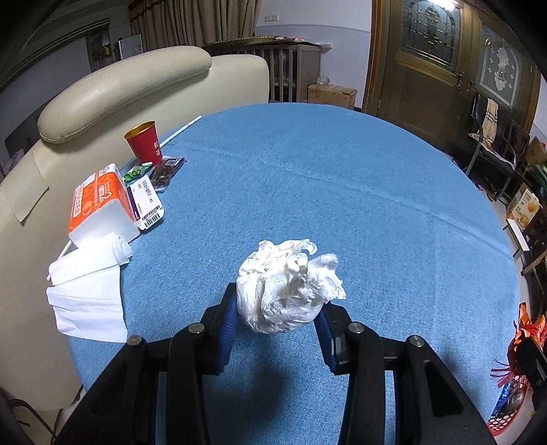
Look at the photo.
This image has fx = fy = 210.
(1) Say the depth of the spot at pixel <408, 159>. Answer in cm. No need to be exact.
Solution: 37 cm
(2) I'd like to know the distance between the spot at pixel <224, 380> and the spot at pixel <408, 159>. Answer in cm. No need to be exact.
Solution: 50 cm
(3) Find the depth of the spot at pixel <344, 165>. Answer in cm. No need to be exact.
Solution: 34 cm
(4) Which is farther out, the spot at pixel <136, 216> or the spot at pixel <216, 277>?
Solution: The spot at pixel <136, 216>
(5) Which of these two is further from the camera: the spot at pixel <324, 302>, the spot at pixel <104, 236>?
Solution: The spot at pixel <104, 236>
